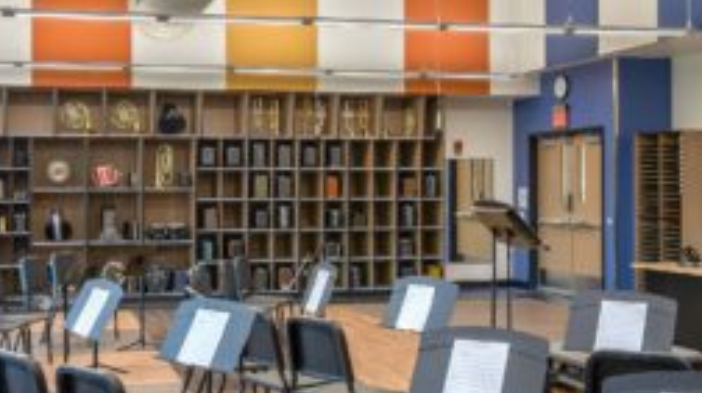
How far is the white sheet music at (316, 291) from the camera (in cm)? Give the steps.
Opposite edges: (324, 266), (312, 317)
Actual size ~ 37.1 cm
Apparent size = sqrt((324 - 312)**2 + (317 - 266)**2) = 52 px
Focal length ~ 1030 px
Depth = focal length * actual size / apparent size = 1030 * 37.1 / 52 = 734.9 cm
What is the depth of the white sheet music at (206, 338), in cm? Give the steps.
Opposite edges: (214, 308), (190, 368)
Actual size ~ 30.2 cm
Apparent size = sqrt((214 - 190)**2 + (368 - 308)**2) = 65 px
Depth = focal length * actual size / apparent size = 1030 * 30.2 / 65 = 478.6 cm
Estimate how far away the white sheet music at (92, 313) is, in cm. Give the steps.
Opposite edges: (110, 285), (83, 338)
Actual size ~ 35.7 cm
Apparent size = sqrt((110 - 83)**2 + (338 - 285)**2) = 59 px
Depth = focal length * actual size / apparent size = 1030 * 35.7 / 59 = 623.2 cm
